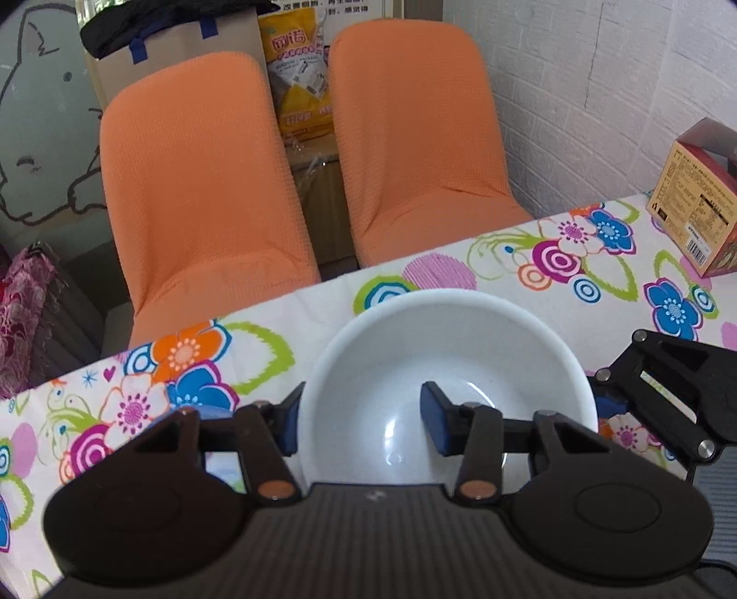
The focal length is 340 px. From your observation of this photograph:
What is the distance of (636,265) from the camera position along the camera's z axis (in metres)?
0.271

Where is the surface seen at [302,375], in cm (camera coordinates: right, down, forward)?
(-5.0, 4.5, 21.5)

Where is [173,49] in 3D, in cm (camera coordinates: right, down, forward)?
(-47.4, -58.9, 50.6)

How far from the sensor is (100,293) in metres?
1.095

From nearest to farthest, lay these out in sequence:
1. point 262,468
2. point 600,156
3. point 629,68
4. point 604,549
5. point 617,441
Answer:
point 604,549 < point 262,468 < point 617,441 < point 629,68 < point 600,156

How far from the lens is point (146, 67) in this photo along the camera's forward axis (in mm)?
503

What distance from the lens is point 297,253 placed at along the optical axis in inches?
23.87

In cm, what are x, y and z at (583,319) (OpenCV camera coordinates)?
(15.9, 1.0, 23.6)

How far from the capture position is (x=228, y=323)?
239 millimetres

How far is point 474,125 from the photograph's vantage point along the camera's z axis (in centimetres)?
64.4

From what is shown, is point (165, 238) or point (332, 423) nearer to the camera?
point (332, 423)

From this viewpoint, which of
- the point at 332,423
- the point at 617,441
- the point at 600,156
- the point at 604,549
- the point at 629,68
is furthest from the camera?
the point at 600,156

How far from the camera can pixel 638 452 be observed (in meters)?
0.168

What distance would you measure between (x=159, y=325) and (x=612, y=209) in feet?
2.414

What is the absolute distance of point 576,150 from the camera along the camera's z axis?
619 millimetres

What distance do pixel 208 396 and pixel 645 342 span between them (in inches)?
10.09

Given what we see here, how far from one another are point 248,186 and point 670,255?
24.71 inches

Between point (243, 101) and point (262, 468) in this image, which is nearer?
point (262, 468)

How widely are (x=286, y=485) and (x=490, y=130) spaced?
2.561ft

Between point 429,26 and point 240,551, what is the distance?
2.552 feet

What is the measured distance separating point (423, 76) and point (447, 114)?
0.095 meters

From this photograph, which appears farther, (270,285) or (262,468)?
(270,285)

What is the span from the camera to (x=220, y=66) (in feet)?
1.359
